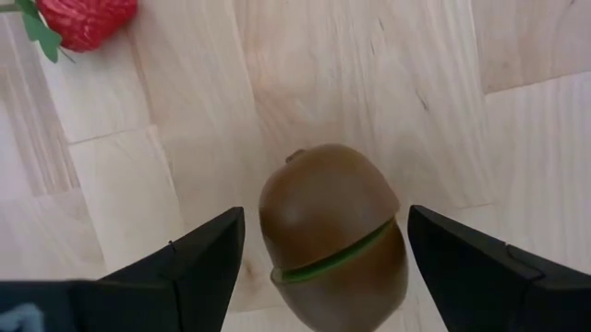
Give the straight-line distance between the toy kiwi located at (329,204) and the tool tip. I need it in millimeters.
18 mm from the fingertips.
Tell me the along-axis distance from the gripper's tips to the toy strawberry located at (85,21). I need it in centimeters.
2.5 cm or so.
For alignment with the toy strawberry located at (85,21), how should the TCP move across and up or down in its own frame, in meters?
Move 0.088 m left and 0.068 m up.
